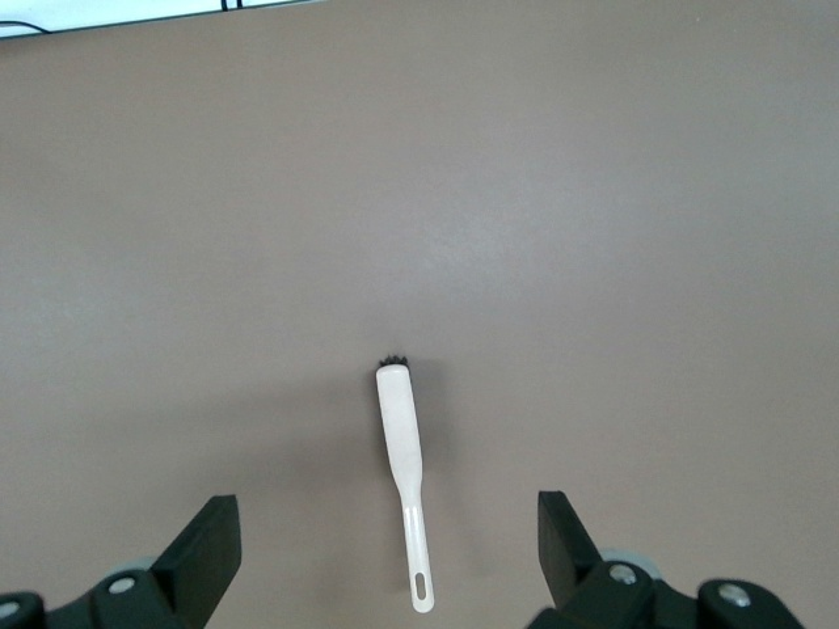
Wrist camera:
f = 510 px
my fingertips and the brush seen at <391, 376>, less than 30 inches apart? Yes or no?
=> yes
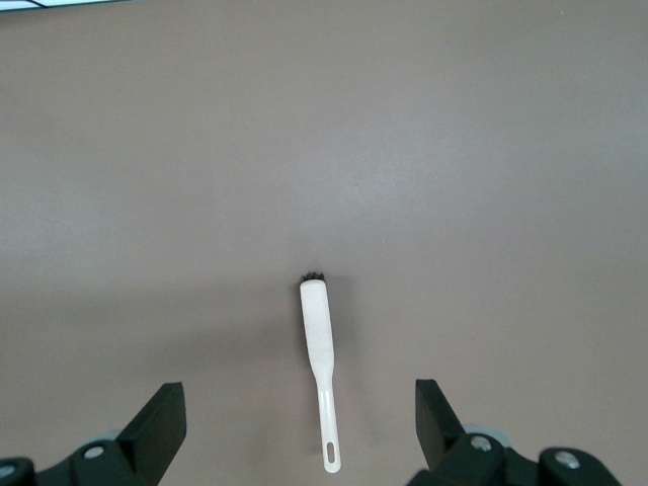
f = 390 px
my fingertips and the brush seen at <314, 294>, less than 10 inches apart? Yes or no?
=> no
